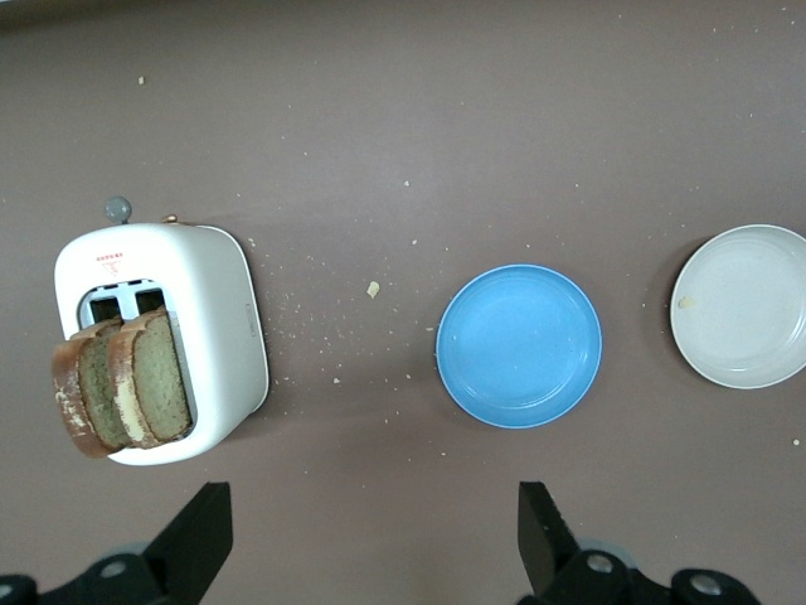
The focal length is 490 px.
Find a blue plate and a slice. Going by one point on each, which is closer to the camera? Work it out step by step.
Blue plate: at (519, 337), depth: about 59.6 cm
Slice: at (82, 385), depth: about 37.0 cm
Compare the depths: 37.0 < 59.6
Closer: slice
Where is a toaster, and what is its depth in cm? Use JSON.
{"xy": [124, 270], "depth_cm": 42.7}
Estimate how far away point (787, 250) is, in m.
0.586
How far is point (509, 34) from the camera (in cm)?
56.3
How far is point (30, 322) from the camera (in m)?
0.590
